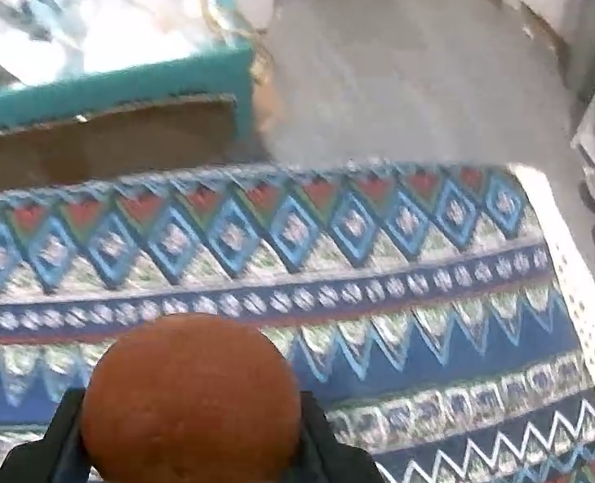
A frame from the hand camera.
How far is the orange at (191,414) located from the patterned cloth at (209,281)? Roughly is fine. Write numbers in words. Two hundred three millimetres.
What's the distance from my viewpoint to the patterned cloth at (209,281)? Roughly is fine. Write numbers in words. Two hundred eighty-three millimetres.
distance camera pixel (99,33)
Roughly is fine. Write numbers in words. Four hundred forty-nine millimetres.
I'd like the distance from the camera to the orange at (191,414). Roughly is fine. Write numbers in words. Eighty-three millimetres.
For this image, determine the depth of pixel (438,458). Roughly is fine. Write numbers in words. Two hundred forty-two millimetres.
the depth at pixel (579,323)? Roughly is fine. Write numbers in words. Two hundred seventy-six millimetres.
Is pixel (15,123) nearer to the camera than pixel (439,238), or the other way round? Pixel (439,238).
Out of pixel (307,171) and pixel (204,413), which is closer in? Pixel (204,413).
